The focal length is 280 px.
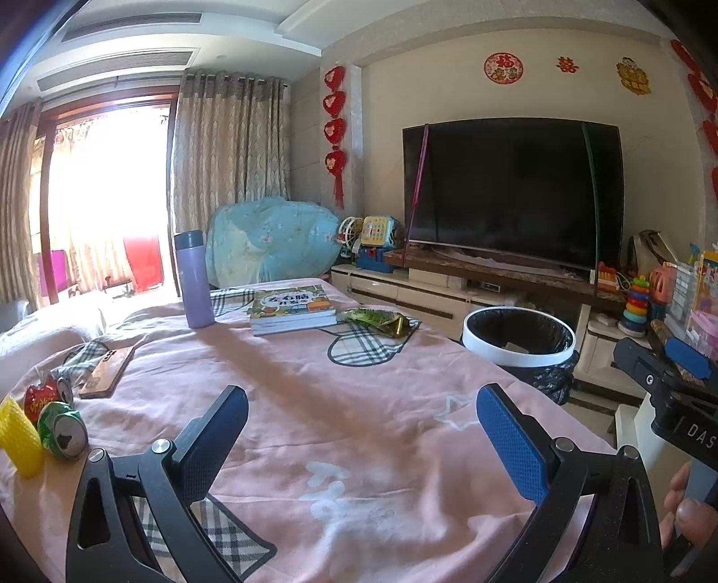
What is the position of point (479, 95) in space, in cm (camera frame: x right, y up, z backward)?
(65.3, 116.4, -110.8)

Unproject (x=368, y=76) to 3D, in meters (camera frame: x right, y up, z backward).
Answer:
(0.053, 1.710, -1.545)

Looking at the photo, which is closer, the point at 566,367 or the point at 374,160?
the point at 566,367

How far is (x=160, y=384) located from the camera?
315 mm

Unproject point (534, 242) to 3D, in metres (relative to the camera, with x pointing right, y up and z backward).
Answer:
(0.827, 0.303, -1.122)

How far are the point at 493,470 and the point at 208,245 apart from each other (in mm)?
2287

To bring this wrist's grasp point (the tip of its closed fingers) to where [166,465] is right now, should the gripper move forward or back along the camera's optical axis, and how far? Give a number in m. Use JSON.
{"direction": "back", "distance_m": 0.076}

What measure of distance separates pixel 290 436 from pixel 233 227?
192.0 centimetres

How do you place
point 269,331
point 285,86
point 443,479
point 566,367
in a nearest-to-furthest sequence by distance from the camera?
point 443,479
point 566,367
point 269,331
point 285,86

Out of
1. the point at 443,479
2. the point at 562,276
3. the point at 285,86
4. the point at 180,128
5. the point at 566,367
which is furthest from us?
the point at 285,86

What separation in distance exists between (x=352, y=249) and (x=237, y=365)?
1.517 m

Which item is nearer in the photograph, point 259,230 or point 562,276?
point 562,276

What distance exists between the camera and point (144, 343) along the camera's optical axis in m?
0.420

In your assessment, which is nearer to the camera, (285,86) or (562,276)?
(562,276)

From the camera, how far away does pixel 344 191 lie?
6.297 ft

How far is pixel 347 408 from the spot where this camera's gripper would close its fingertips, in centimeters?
18.0

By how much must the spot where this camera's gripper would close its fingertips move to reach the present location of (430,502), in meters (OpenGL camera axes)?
(0.053, -0.116, -0.040)

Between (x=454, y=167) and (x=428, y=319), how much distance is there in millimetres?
822

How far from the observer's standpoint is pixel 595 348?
814mm

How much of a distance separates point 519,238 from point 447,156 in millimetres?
576

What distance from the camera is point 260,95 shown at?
1911mm

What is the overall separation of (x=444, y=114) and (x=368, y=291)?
3.876 ft

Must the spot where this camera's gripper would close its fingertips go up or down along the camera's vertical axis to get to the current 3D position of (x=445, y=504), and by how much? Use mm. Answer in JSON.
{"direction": "down", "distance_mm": 117}

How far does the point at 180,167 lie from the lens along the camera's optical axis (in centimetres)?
167.5

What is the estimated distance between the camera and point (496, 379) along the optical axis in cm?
31.1

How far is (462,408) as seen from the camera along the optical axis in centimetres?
27.3

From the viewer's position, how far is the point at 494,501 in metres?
0.158
